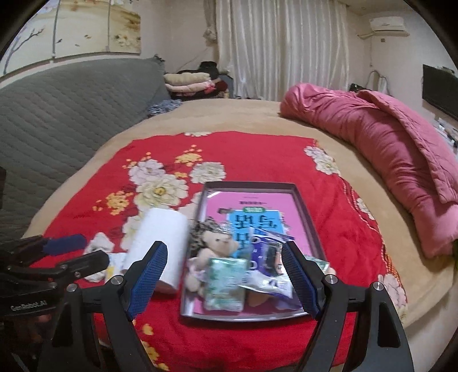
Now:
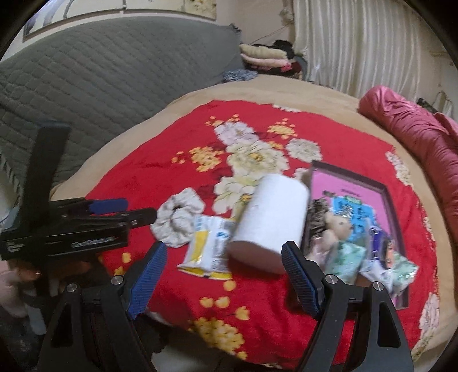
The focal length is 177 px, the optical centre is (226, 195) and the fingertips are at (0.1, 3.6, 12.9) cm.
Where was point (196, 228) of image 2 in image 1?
[108, 264]
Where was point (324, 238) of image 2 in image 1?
[199, 257]
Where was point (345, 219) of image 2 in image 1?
[223, 235]
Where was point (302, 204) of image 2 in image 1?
[177, 230]
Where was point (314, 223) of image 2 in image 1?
[194, 244]
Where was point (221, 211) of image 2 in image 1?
[127, 247]
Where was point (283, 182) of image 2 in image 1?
[158, 214]
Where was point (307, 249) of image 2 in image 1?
[189, 269]
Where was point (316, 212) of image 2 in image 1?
[196, 234]
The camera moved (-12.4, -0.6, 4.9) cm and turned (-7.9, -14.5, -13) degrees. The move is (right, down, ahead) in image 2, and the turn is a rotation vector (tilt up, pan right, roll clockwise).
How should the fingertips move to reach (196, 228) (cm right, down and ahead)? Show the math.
Same point in image 1: (108, 264)
Lens distortion: too large to triangulate
Depth ≈ 28.0 cm
Right of the camera = (x - centre x) · depth / focal length = (196 - 226) · 28.0 / 177 = -4.7 cm
Down from the camera = (y - centre y) · depth / focal length = (228 - 195) · 28.0 / 177 = 5.2 cm
From the fingertips = (right, down, depth) - fingertips = (-4.7, 5.2, 28.0) - (0.1, 3.6, 12.9) = (-4.8, 1.6, 15.1) cm
Between the fingers? no
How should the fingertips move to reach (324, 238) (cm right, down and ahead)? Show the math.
Same point in image 1: (199, 257)
Lens distortion: too large to triangulate
Depth ≈ 21.0 cm
Right of the camera ≈ 13.5 cm
Down from the camera ≈ 5.8 cm
From the fingertips = (right, down, depth) - fingertips = (13.5, 5.8, 21.0) - (0.1, 3.6, 12.9) = (13.4, 2.2, 8.1) cm
Between the fingers? no
